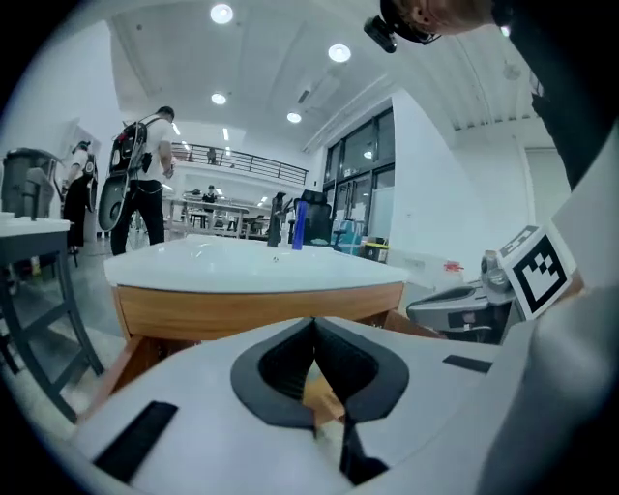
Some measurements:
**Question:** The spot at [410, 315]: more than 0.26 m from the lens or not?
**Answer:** No.

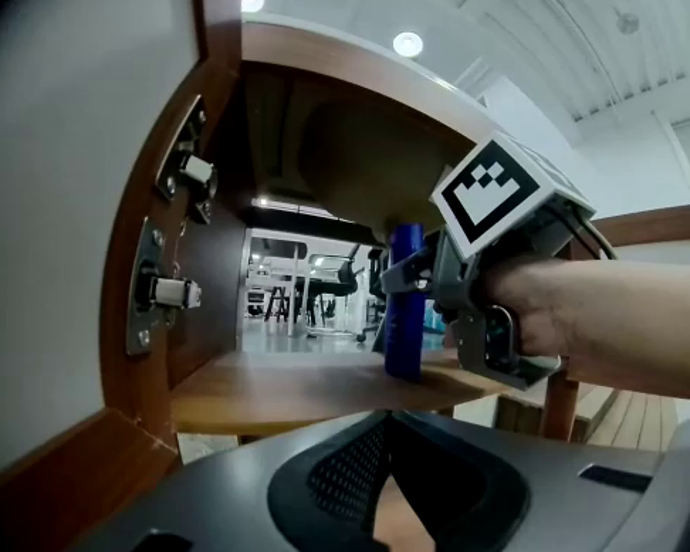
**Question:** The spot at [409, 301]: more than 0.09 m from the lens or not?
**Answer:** Yes.

